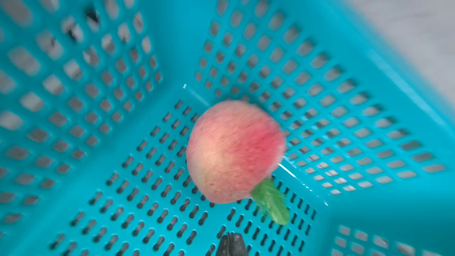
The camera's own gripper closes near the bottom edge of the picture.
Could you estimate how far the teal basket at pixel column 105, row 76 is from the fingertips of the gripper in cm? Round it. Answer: 11 cm
